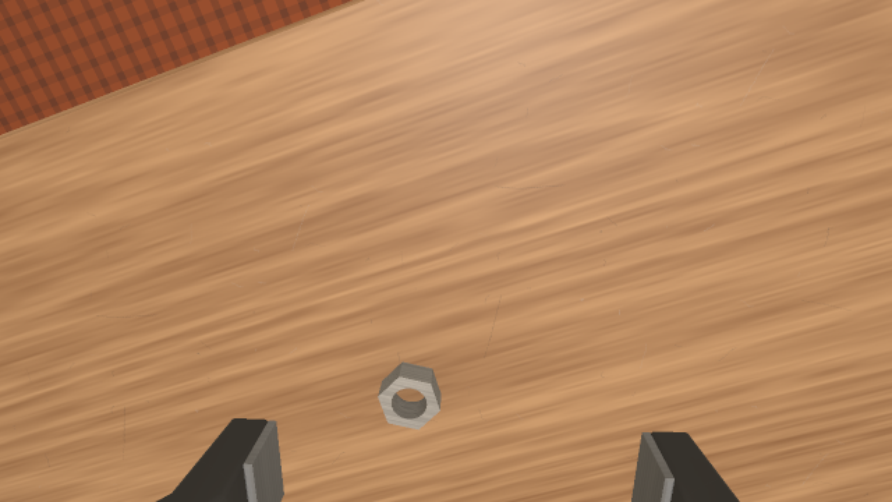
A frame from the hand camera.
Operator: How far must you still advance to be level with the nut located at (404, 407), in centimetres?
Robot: roughly 11.2 centimetres
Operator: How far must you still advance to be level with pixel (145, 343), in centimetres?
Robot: roughly 11.7 centimetres
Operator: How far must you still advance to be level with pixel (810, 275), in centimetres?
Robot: roughly 11.9 centimetres
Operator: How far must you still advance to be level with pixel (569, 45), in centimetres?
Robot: roughly 11.9 centimetres
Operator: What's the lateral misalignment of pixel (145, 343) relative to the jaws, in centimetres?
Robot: 15.1 centimetres to the left
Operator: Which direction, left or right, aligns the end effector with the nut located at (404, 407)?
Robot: left
